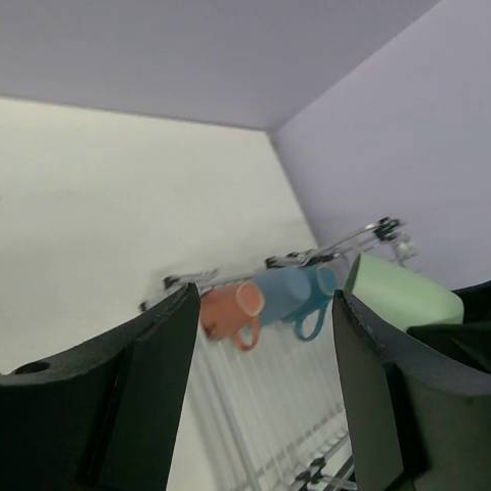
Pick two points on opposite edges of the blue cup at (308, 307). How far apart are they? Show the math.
Physical span ≈ 13.1 cm
Edges: (298, 338), (324, 265)
Span in pixels = √((324 − 298)² + (338 − 265)²) = 77 px
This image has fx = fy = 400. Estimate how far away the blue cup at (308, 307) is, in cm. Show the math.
Distance = focal length × physical span / span in pixels = 400 × 13.1 / 77 = 68.1 cm
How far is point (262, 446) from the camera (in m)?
0.60
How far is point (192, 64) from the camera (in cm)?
62.6
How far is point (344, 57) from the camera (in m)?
0.80
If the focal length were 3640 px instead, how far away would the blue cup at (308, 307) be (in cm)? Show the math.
Distance = focal length × physical span / span in pixels = 3640 × 13.1 / 77 = 619.3 cm
